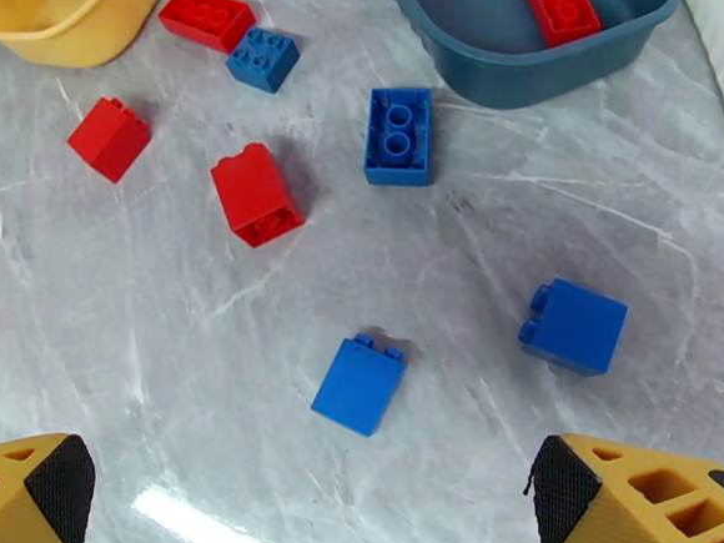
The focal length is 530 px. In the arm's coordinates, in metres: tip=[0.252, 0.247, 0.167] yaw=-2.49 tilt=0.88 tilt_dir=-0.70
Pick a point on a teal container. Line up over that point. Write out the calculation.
Teal container: pixel (494, 66)
Spot straight below the gripper: (400, 432)
Error right in the image ≈ 0.058 m
Error up in the image ≈ 0.150 m
Image right, in the arm's axes = (cos(yaw), sin(yaw)) = (cos(-2.49), sin(-2.49)) = (-0.795, -0.606)
Image up, in the arm's axes = (-sin(yaw), cos(yaw)) = (0.606, -0.795)
Move = error right × image right + error up × image up = 0.058 × (-0.795, -0.606) + 0.150 × (0.606, -0.795) = (0.045, -0.154) m
Target = tip + move = (0.252, 0.247) + (0.045, -0.154) = (0.297, 0.093) m
Length of the move = √(0.045² + (-0.154)²) = 0.160 m
Lined up before the move (within 0.02 m)? 0.160 ≥ 0.02, so no
